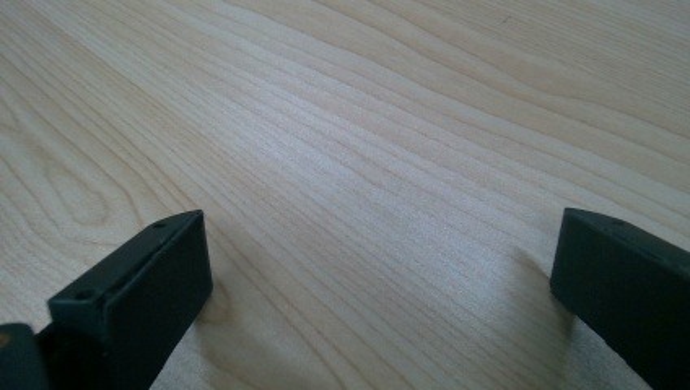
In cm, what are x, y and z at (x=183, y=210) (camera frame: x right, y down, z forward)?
(-4.8, 0.4, 10.6)

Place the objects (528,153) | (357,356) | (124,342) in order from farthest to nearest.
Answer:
(528,153)
(357,356)
(124,342)

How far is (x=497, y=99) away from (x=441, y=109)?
2.0cm

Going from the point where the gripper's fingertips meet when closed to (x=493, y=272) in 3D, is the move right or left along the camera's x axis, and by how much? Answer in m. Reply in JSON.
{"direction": "right", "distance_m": 0.032}

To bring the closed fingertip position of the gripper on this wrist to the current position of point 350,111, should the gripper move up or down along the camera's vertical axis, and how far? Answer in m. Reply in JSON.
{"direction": "up", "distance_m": 0.037}

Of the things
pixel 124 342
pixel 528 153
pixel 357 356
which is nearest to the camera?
pixel 124 342

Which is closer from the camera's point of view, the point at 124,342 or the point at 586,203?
the point at 124,342

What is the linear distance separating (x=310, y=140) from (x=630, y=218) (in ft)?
0.327

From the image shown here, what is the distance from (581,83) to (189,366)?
6.07 inches

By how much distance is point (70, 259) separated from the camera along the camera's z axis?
9.9 centimetres

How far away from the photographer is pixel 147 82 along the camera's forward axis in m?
0.128

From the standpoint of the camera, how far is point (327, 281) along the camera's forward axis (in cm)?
9.6

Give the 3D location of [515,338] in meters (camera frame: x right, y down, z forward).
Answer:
(0.044, 0.037, 0.090)

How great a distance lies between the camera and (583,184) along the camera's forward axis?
108 millimetres

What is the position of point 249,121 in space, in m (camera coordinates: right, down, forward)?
(-0.032, -0.025, 0.120)

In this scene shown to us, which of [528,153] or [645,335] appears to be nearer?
[645,335]

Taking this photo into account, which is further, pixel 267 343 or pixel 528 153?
pixel 528 153

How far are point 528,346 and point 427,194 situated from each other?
4.8cm

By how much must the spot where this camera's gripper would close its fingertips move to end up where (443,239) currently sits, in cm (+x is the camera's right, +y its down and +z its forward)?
(2.0, 0.4, -1.1)

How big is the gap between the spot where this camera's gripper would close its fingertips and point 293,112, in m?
0.046

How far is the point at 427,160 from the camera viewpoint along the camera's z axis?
113mm

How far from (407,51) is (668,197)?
0.316 ft

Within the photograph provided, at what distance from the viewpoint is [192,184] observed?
10.9 centimetres

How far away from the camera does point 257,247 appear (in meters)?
0.101

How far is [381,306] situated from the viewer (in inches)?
3.68

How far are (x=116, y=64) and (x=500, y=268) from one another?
150mm

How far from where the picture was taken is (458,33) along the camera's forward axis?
5.44 inches
